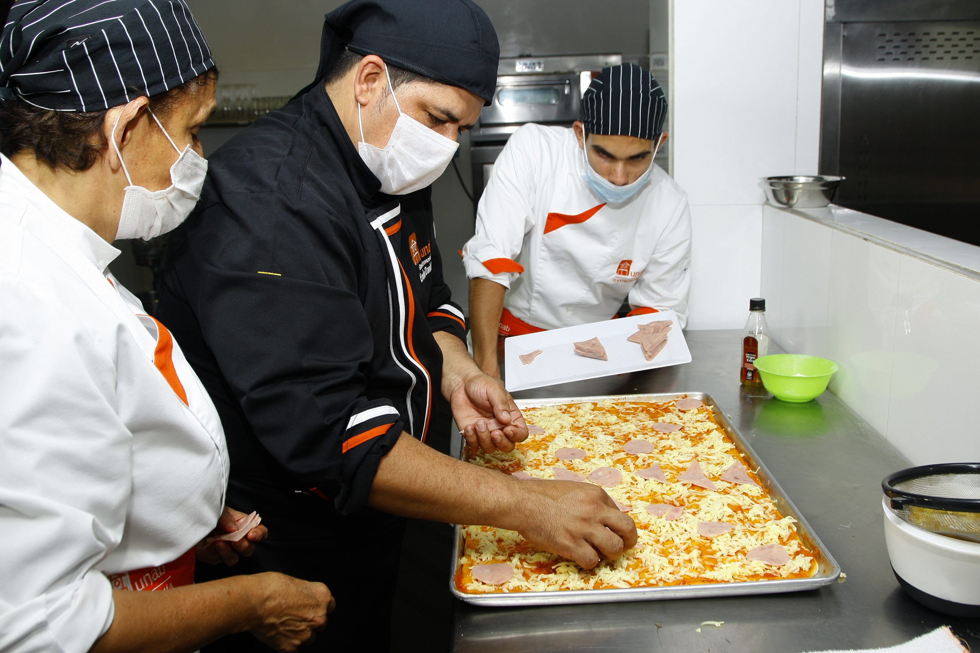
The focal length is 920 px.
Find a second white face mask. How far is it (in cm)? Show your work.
Position in the image: (164, 202)
Endpoints: (121, 239), (195, 152)
Apparent span = √((195 - 121)² + (239 - 152)²) = 114 px
Actual span ≈ 13.3 cm
Depth = focal length · actual span / apparent span = 920 · 13.3 / 114 = 107.3 cm
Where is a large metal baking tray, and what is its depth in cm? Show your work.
Position in the image: (667, 592)
Endpoints: (452, 560), (807, 525)
Apparent span = √((807 - 452)² + (560 - 525)²) = 357 px
Actual span ≈ 44.0 cm
Depth = focal length · actual span / apparent span = 920 · 44.0 / 357 = 113.4 cm
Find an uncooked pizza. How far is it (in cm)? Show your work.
Position in the image: (647, 487)
Endpoints: (464, 528), (794, 519)
Apparent span = √((794 - 464)² + (528 - 519)²) = 330 px
Actual span ≈ 48.8 cm
Depth = focal length · actual span / apparent span = 920 · 48.8 / 330 = 136.0 cm
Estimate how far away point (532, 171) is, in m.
2.089
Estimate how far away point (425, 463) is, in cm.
116.3
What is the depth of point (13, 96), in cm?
96.2
